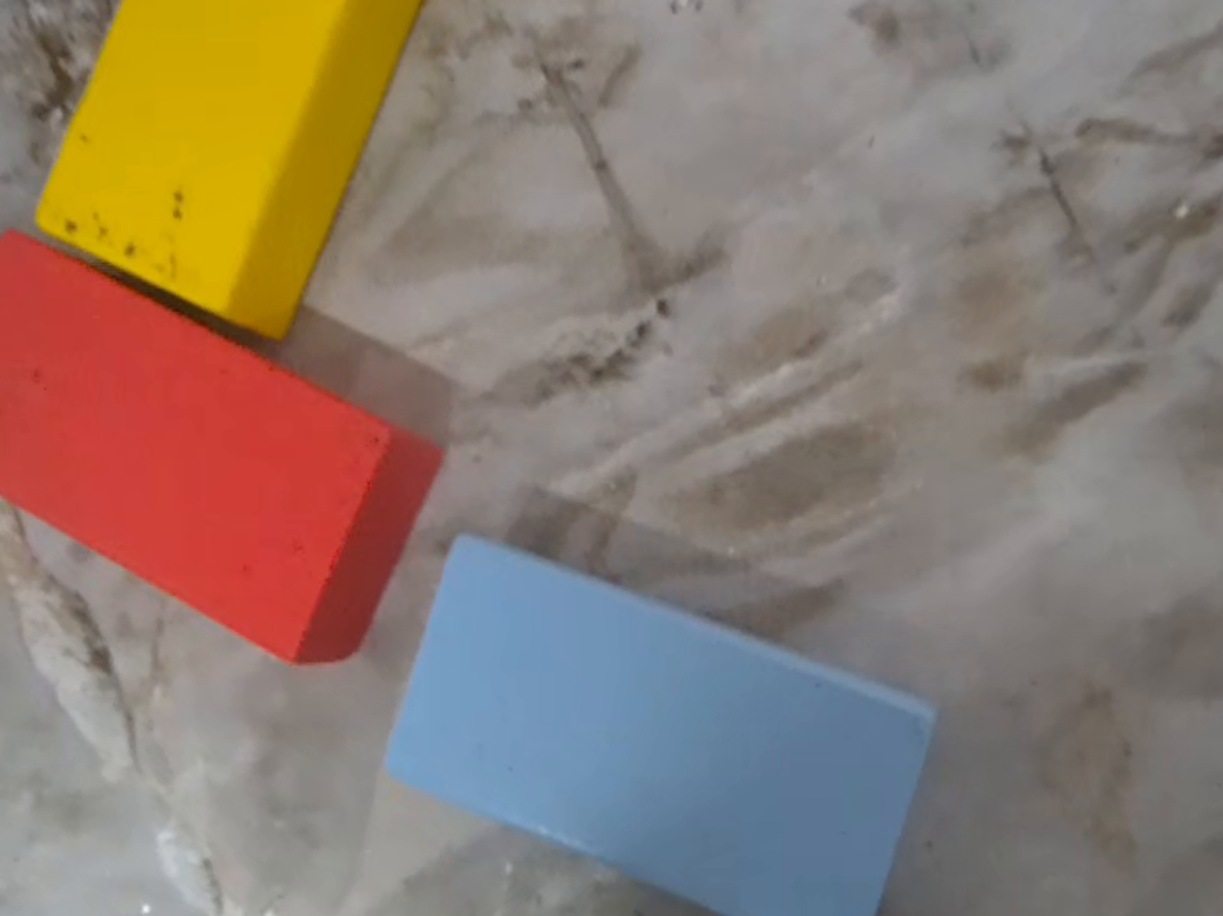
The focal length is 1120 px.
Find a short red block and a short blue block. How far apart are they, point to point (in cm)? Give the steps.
Short red block: at (231, 483), depth ≈ 13.6 cm
Short blue block: at (608, 724), depth ≈ 12.8 cm
Gap in the image plane ≈ 5.4 cm
Depth gap = 13.6 − 12.8 = 0.8 cm
Total distance = √(gap in the image plane² + depth gap²) = √(5.4² + 0.8²) = 5.5 cm
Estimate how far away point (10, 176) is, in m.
0.16
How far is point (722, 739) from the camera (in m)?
0.13
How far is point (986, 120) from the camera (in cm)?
14.0
